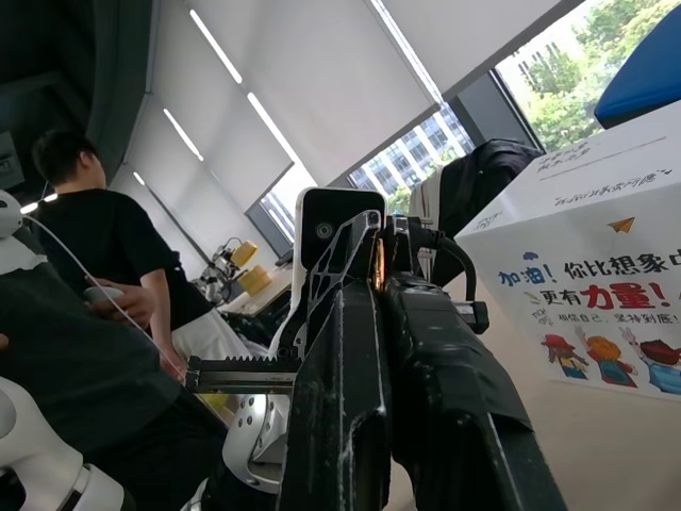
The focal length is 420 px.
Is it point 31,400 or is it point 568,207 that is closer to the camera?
point 568,207

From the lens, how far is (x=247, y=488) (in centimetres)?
26.5

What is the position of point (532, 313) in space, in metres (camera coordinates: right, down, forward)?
(0.140, 0.041, 0.292)

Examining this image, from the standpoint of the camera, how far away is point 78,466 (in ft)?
0.970

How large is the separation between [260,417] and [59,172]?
1.212 metres

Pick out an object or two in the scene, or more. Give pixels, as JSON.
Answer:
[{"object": "person", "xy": [96, 266]}]

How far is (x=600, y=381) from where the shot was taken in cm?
27.9

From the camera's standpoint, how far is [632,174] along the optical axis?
8.24 inches

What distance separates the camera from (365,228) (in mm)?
98

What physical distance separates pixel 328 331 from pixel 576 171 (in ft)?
0.844

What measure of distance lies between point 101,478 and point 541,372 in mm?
346

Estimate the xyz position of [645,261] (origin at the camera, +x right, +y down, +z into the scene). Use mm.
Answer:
(155, 3, 205)

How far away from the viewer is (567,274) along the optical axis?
248 millimetres

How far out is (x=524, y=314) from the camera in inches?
11.83

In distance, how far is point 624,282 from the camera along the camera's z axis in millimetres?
221

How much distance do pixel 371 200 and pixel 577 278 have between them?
13.7 centimetres

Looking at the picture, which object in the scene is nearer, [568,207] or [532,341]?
[568,207]

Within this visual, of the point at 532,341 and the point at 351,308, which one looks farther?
the point at 532,341
